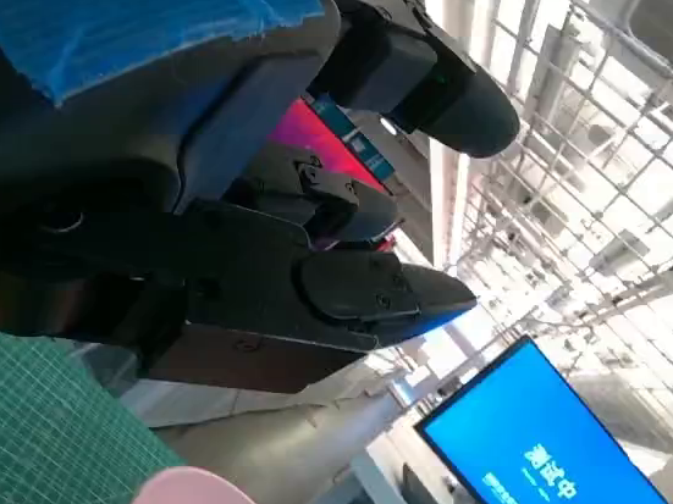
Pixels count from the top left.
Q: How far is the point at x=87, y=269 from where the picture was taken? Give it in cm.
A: Its depth is about 6.1 cm.
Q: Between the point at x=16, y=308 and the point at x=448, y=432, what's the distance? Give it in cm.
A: About 110.1 cm, straight-line.
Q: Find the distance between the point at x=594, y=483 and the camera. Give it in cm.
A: Around 106.5 cm.
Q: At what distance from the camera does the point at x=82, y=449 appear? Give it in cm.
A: The depth is 35.2 cm.
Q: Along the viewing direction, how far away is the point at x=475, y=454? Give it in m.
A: The point at x=475, y=454 sits about 1.053 m away.
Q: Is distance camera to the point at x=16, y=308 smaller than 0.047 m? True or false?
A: False.
